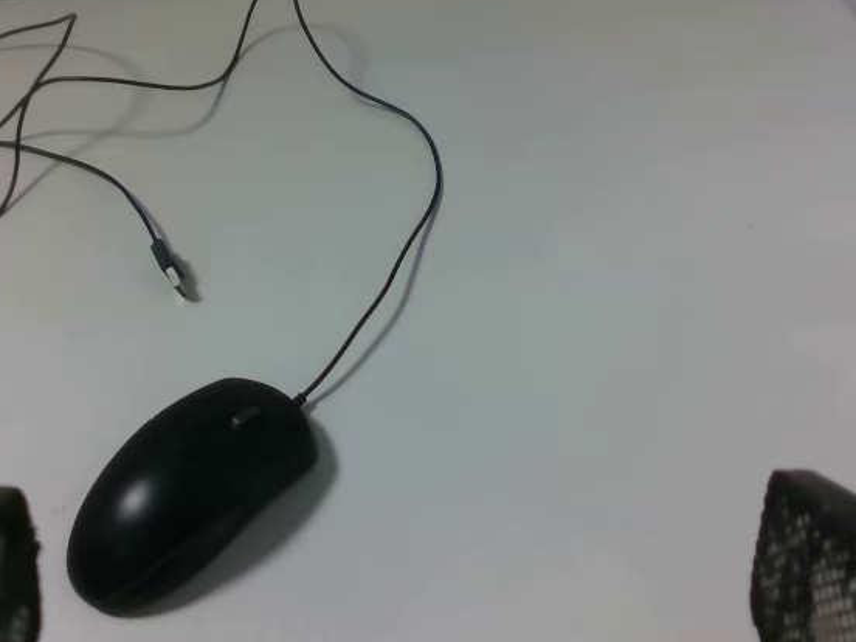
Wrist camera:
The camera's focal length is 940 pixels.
Operator: If a banner gradually covered the image from the top down, which of the mouse or the loose plug would be hidden first?
(A) the loose plug
(B) the mouse
Robot: A
Operator: Which side should I shove the mouse from, left or right, so it slides out of the frame across the more distant side edge?
(A) left
(B) right
Robot: A
